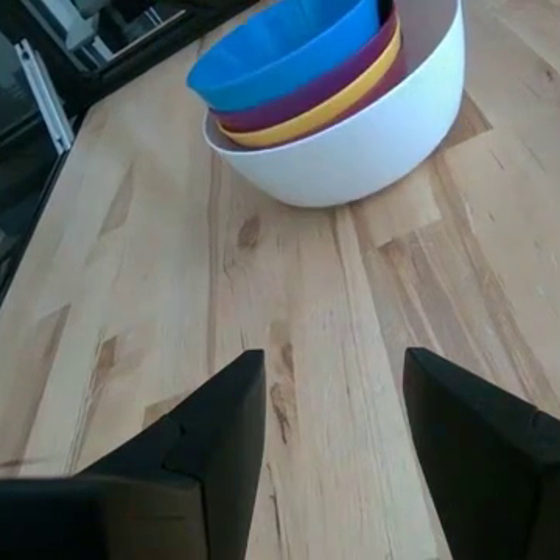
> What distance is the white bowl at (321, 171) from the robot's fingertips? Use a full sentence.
The white bowl at (321, 171) is located 159mm from the end effector's fingertips.
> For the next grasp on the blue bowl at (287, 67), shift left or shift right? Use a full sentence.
The blue bowl at (287, 67) lies to the gripper's left.
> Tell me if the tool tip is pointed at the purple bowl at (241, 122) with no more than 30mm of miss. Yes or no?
No
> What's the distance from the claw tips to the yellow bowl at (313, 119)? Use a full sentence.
Distance from the claw tips to the yellow bowl at (313, 119) is estimated at 165mm.
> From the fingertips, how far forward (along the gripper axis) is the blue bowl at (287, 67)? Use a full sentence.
Along where the gripper points, the separation between its tips and the blue bowl at (287, 67) is 159mm.
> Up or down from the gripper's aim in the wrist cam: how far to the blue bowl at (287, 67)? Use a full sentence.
The TCP, moving up or down in the tool frame to center on the blue bowl at (287, 67), needs to go 67mm up.
